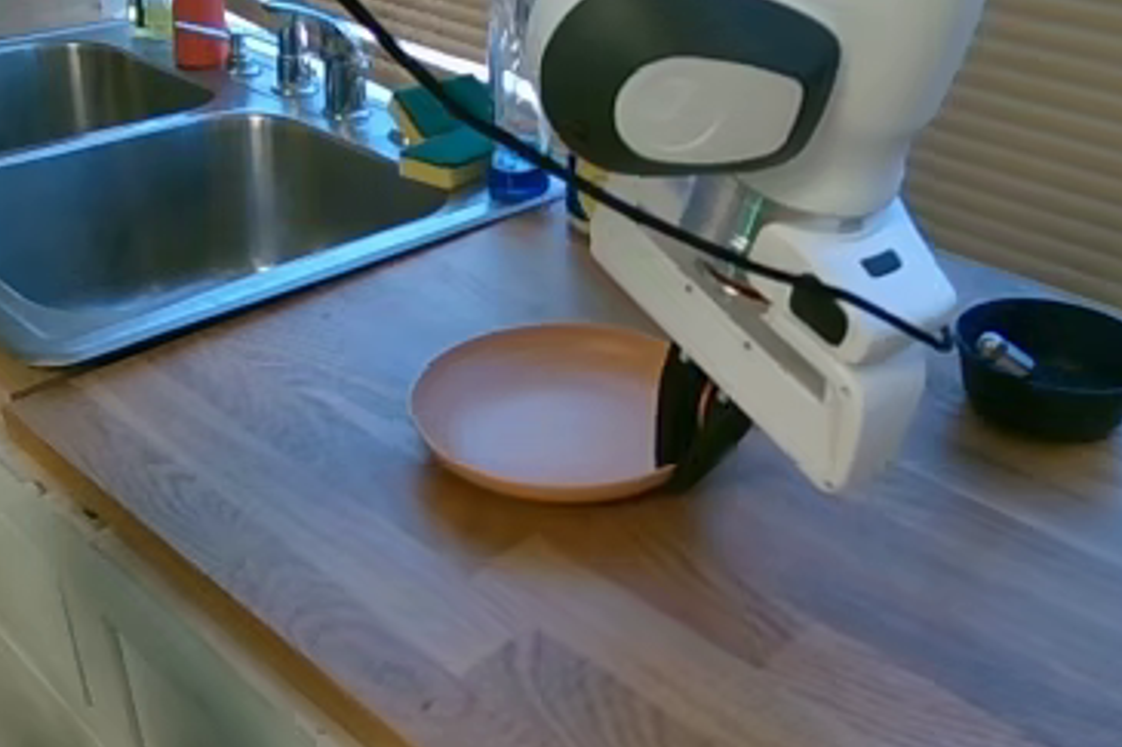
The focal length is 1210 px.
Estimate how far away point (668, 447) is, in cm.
65.5
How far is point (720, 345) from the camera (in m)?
0.583
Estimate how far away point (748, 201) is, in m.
0.503
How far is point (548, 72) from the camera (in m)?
0.432
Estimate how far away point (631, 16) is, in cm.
41.1
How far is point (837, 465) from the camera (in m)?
0.540
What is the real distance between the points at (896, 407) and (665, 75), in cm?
18.8
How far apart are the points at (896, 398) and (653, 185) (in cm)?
15.9
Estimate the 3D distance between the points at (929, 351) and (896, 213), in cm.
6.2
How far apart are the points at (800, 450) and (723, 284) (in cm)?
8.5
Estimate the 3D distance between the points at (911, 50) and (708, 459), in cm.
24.9
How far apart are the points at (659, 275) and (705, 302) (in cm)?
3.4
